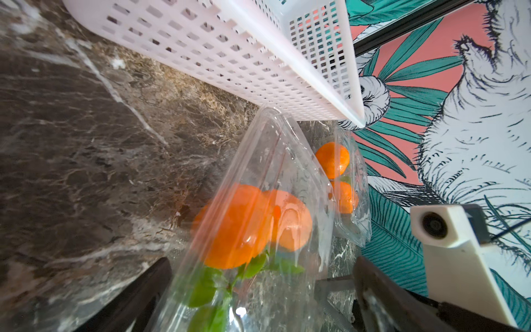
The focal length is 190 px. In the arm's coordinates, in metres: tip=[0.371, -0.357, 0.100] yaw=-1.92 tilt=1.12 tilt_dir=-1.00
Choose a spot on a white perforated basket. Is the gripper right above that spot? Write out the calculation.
White perforated basket: pixel (222, 43)
Where the gripper would land: (179, 254)
Gap right in the image ≈ -0.032 m (as if seen from straight overhead; perspective puts the point's pixel right of the landing spot)
Gap up in the image ≈ 0.116 m
Image right, in the arm's axes = (cos(yaw), sin(yaw)) = (cos(-1.92), sin(-1.92)) = (-0.342, -0.940)
Image up, in the arm's axes = (-sin(yaw), cos(yaw)) = (0.940, -0.342)
Move = gap right * image right + gap up * image up = -0.032 * (-0.342, -0.940) + 0.116 * (0.940, -0.342) = (0.120, -0.010) m
Target = tip + move = (0.371, -0.357) + (0.120, -0.010) = (0.491, -0.367) m
Length of the move = sqrt(0.120^2 + (-0.010)^2) = 0.120 m
Lined up (within 0.02 m)? 0.120 >= 0.02, so no
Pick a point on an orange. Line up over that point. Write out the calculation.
Orange: pixel (325, 153)
Where the gripper would land: (179, 254)
Gap right in the image ≈ 0.229 m
Gap up in the image ≈ 0.136 m
Image right, in the arm's axes = (cos(yaw), sin(yaw)) = (cos(-1.92), sin(-1.92)) = (-0.342, -0.940)
Image up, in the arm's axes = (-sin(yaw), cos(yaw)) = (0.940, -0.342)
Move = gap right * image right + gap up * image up = 0.229 * (-0.342, -0.940) + 0.136 * (0.940, -0.342) = (0.050, -0.262) m
Target = tip + move = (0.371, -0.357) + (0.050, -0.262) = (0.421, -0.619) m
Length of the move = sqrt(0.050^2 + (-0.262)^2) = 0.267 m
Lined up before the move (within 0.02 m)? 0.267 >= 0.02, so no
